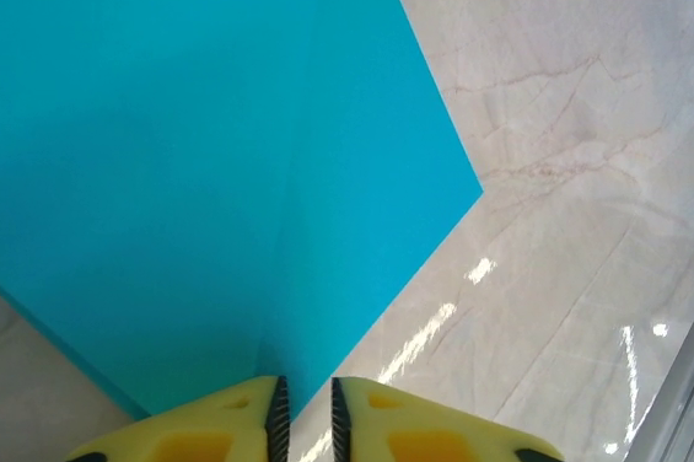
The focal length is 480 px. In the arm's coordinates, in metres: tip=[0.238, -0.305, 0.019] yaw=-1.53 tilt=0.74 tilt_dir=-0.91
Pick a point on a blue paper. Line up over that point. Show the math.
Blue paper: at (189, 146)
Where the gripper would land: (291, 392)
Gap right in the image ≈ -0.021 m
Gap up in the image ≈ 0.048 m
Image right, in the arm's axes = (cos(yaw), sin(yaw)) = (cos(-1.53), sin(-1.53)) = (0.041, -0.999)
Image up, in the arm's axes = (-sin(yaw), cos(yaw)) = (0.999, 0.041)
Move = gap right · image right + gap up · image up = -0.021 · (0.041, -0.999) + 0.048 · (0.999, 0.041) = (0.047, 0.023) m
Goal = tip + move = (0.238, -0.305) + (0.047, 0.023) = (0.285, -0.282) m
Distance to move = √(0.047² + 0.023²) = 0.052 m
Lined up before moving (within 0.02 m)? 0.052 ≥ 0.02, so no
